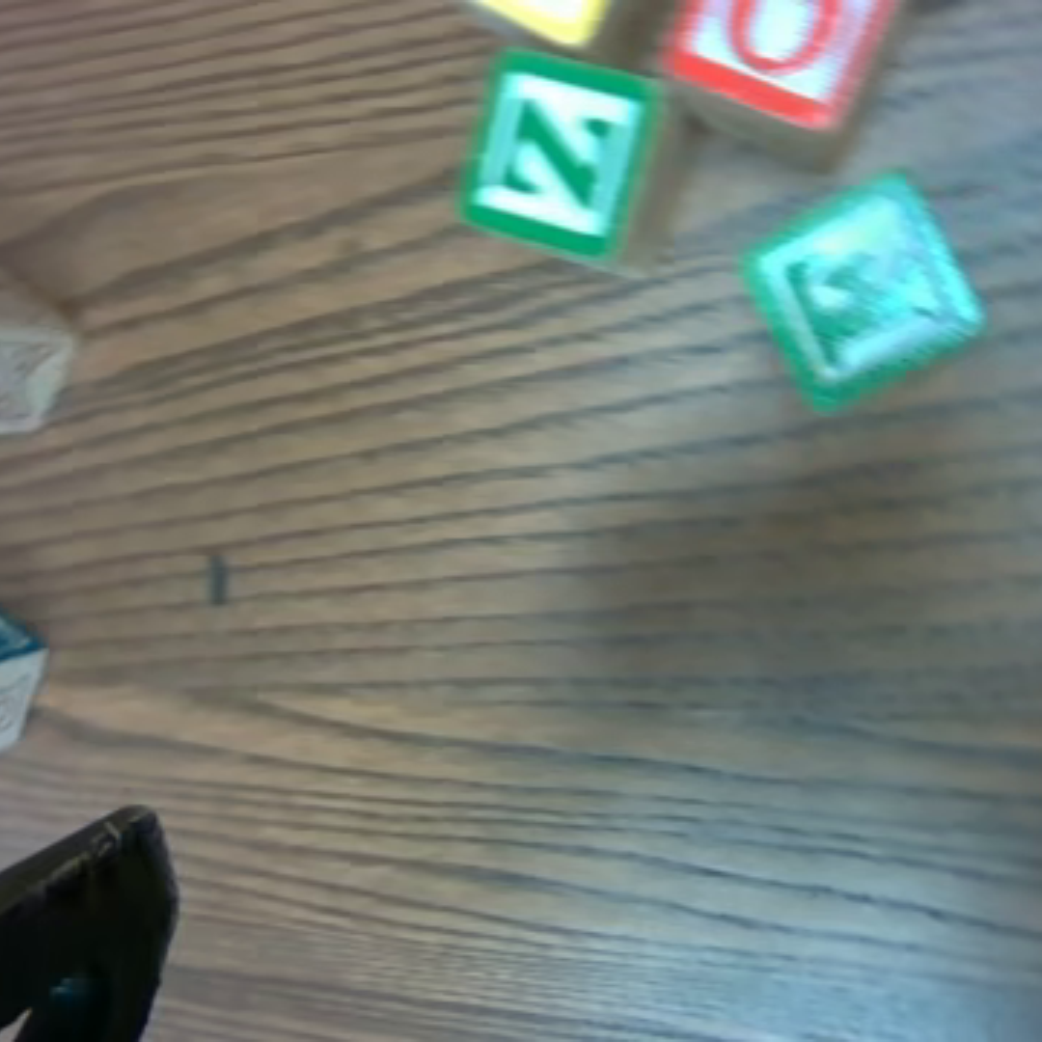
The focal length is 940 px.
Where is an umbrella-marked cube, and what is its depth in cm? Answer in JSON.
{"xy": [869, 305], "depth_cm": 14.3}
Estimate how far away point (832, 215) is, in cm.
14.4
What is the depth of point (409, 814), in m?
0.21
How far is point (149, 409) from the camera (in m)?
0.22
